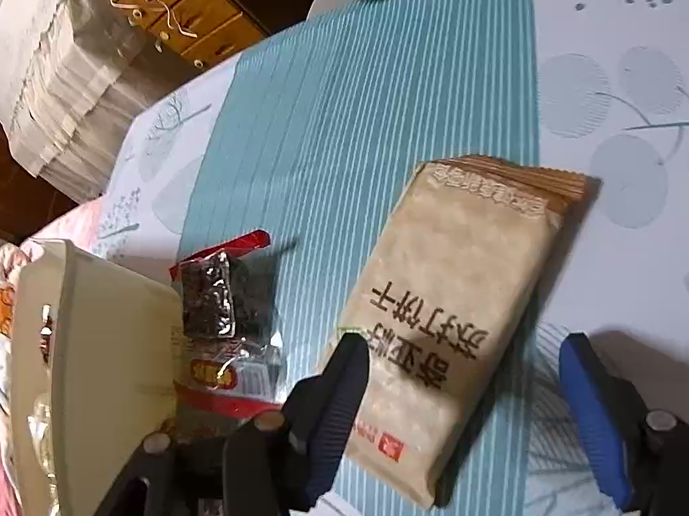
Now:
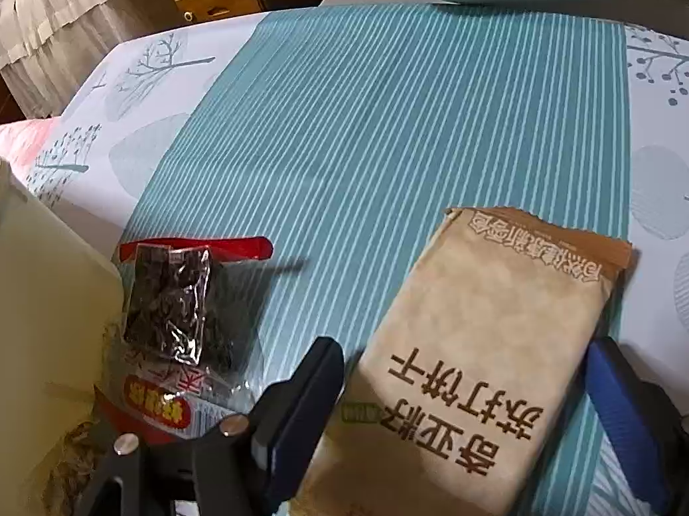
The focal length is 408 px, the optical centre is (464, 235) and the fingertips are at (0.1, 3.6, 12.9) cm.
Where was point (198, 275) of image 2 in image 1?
[222, 271]
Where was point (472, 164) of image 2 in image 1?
[402, 123]
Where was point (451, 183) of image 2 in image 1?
[388, 145]
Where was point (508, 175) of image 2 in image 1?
[432, 122]
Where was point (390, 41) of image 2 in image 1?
[334, 43]
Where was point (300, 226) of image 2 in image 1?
[291, 213]
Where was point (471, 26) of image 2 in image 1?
[394, 5]
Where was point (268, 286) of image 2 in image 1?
[276, 265]
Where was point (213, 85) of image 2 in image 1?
[215, 126]
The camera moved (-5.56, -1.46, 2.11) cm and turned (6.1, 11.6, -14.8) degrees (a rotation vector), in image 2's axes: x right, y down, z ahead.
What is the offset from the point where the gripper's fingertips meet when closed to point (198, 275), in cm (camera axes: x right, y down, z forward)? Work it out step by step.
Match in image 1: (222, 271)
Lens distortion: too large to triangulate
Estimated depth ≈ 11.8 cm
Right of the camera ≈ -9.1 cm
Down from the camera ≈ 1.4 cm
Offset = (right, down, depth) - fingertips = (-9.1, 1.4, 11.8) - (0.1, 3.6, 12.9) = (-9.2, -2.2, -1.1) cm
Between the fingers? no
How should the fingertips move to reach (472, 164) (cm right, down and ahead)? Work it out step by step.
Match in image 1: (402, 123)
Lens distortion: small
Without the rotation = (402, 123) rotated by (-6.1, -11.6, 14.8) degrees = (344, 141)
Disparity in x = 344 - 472 = -128 px
Pixels from centre = 344 - 464 = -120 px
Depth = (focal length · move right - pixels from centre · move ahead) / disparity = (408 · (-5.56) - (-120) · 2.11) / (-128) = (-2268.48 - (-253.2)) / (-128) = -2015.28 / (-128) = 15.7 cm
Right of the camera = (x - centre x) · depth / focal length = (472 - 464) · 15.7 / 408 = 0.3 cm
Down from the camera = (y - centre y) · depth / focal length = (164 - 235) · 15.7 / 408 = -2.7 cm
Offset = (right, down, depth) - fingertips = (0.3, -2.7, 15.7) - (0.1, 3.6, 12.9) = (0.2, -6.3, 2.8) cm
Between the fingers? no
